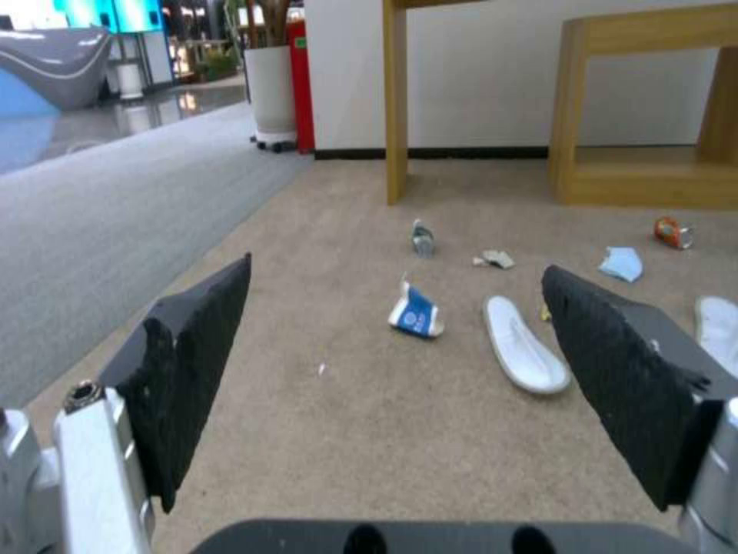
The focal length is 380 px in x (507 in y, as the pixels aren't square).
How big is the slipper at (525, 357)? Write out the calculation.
Actual size ≈ 23.9 cm
Edges: (483, 306), (553, 392)
Size in pixels = √((553 − 483)² + (392 − 306)²) = 111 px
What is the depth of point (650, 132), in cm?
173.4
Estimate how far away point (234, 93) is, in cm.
565.6
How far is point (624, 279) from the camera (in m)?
0.96
